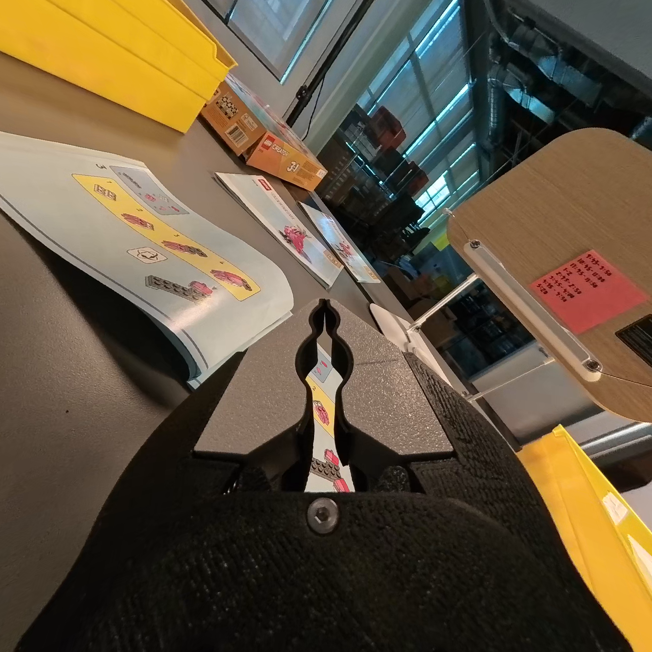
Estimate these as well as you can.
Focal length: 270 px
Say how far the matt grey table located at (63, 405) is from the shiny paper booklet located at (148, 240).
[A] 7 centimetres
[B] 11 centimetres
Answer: B
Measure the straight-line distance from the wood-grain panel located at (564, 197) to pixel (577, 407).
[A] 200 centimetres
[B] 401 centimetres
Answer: B
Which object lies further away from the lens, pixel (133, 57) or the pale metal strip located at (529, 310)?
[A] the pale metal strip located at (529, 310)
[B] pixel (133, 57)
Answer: A
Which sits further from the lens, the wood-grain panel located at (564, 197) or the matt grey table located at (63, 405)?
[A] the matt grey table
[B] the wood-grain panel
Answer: B
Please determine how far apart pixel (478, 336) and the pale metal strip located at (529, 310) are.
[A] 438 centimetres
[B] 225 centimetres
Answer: A
